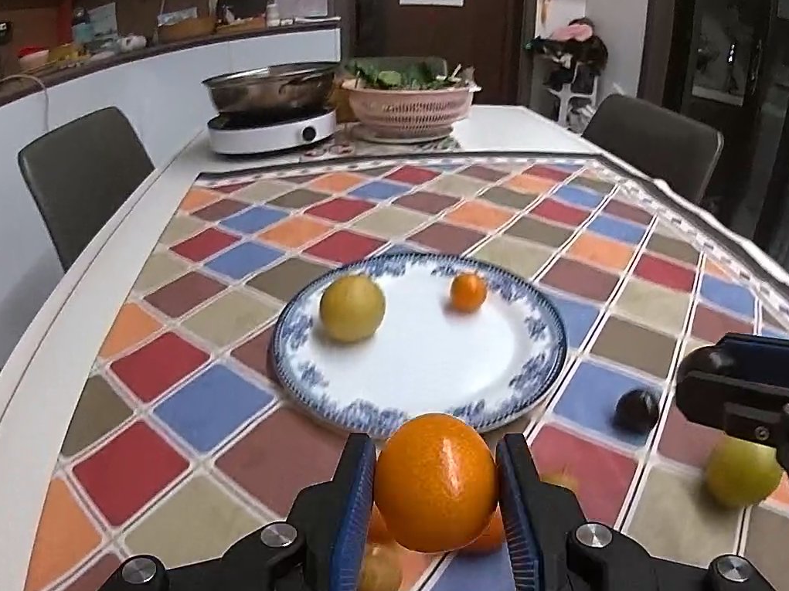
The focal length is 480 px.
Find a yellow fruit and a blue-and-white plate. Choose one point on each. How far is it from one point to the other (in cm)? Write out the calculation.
Yellow fruit: at (352, 305), depth ≈ 33.0 cm
Blue-and-white plate: at (485, 368), depth ≈ 33.5 cm
Gap across the image ≈ 10.3 cm
Depth gap = 33.5 - 33.0 = 0.5 cm
Straight-line distance = sqrt(gap across the image^2 + depth gap^2) = sqrt(10.3^2 + 0.5^2) = 10.3 cm
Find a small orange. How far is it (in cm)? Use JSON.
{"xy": [433, 486], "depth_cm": 10.4}
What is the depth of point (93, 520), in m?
0.213
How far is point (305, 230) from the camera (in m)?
0.518
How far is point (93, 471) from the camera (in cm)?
24.0
